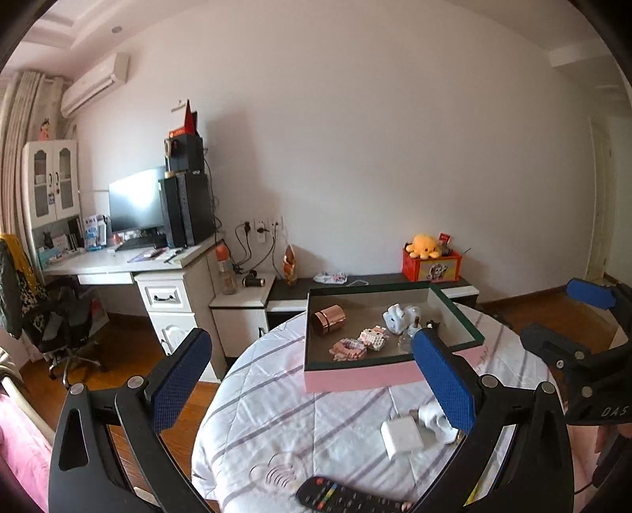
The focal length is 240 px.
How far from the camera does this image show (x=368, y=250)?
4.682ft

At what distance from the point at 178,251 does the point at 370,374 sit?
1027 mm

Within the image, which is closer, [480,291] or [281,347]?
[281,347]

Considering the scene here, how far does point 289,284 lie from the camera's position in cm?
139.1

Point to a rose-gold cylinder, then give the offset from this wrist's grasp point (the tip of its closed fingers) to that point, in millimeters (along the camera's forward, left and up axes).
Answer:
[328, 319], offset (293, -34, -71)

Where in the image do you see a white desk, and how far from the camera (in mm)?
[119,264], 940 mm

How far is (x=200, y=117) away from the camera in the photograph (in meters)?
1.199

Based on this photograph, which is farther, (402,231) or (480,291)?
(480,291)

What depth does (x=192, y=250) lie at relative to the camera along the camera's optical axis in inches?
40.84

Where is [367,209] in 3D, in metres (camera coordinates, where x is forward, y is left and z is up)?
(1.356, -0.333, 0.286)

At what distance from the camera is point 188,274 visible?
3.162ft

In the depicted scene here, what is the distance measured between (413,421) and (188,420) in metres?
1.131

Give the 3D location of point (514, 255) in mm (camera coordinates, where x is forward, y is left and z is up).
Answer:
(1412, -1613, 28)

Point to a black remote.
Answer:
(336, 495)

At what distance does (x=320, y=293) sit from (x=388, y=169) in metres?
1.066

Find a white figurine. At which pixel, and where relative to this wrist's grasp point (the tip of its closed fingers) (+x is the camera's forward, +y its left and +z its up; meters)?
(397, 318), offset (0.271, -0.155, -0.069)

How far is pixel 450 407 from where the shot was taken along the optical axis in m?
0.065

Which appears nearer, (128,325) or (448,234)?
(448,234)

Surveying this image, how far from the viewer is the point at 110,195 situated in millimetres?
1181

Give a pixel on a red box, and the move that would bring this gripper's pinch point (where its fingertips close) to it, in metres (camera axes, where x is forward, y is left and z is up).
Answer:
(431, 268), offset (1.104, -0.675, -0.018)

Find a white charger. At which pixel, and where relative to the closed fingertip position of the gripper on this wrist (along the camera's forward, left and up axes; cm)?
(401, 434), offset (7.6, -10.3, -16.2)

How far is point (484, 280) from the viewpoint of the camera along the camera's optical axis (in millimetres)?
1476

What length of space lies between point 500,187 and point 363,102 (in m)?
1.118
